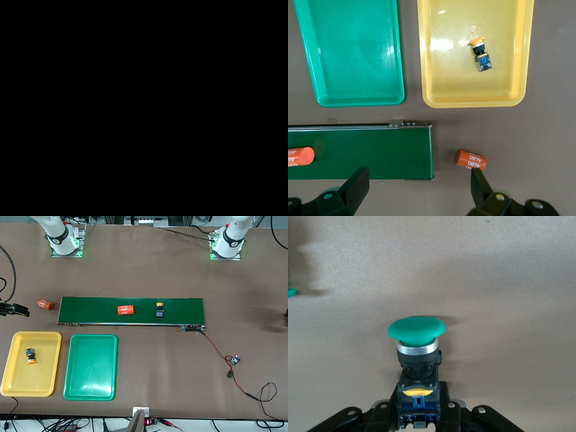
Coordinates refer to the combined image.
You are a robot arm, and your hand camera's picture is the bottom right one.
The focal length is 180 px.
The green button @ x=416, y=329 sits 112 millimetres from the camera.
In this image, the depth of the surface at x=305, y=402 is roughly 160 millimetres.
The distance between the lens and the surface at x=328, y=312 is 134 millimetres.
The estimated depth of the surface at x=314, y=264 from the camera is 124 millimetres.
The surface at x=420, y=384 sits 110 millimetres from the camera.
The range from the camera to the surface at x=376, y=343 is 142 millimetres.
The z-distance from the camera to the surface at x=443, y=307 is 133 millimetres.
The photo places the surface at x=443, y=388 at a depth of 145 millimetres.
